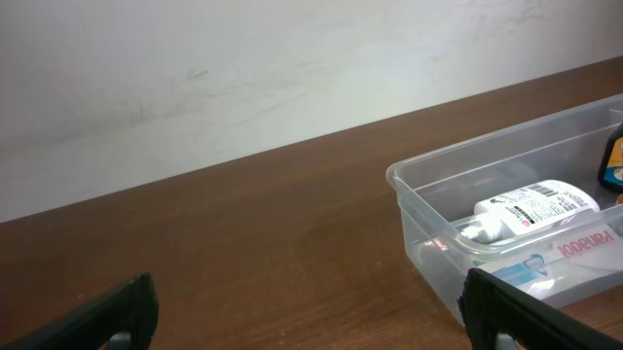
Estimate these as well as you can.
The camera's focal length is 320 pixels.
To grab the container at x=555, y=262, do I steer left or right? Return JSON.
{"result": "right"}
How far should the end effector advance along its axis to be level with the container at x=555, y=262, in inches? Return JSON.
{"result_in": 4.6}
